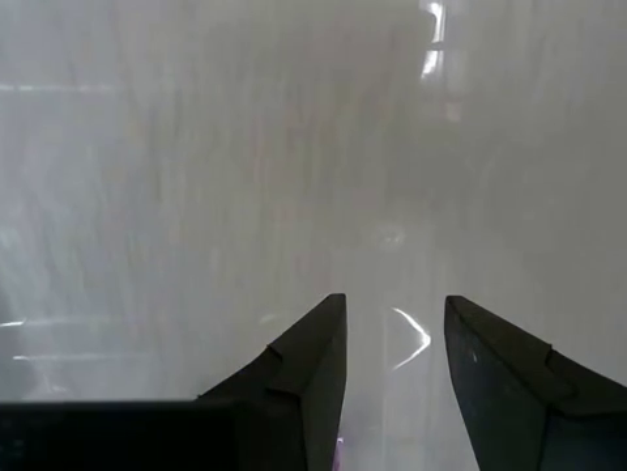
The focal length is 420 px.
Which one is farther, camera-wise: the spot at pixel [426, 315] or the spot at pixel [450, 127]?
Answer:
The spot at pixel [426, 315].
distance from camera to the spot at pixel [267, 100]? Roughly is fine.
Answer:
0.14 meters.
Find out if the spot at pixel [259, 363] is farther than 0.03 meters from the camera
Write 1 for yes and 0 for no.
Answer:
1
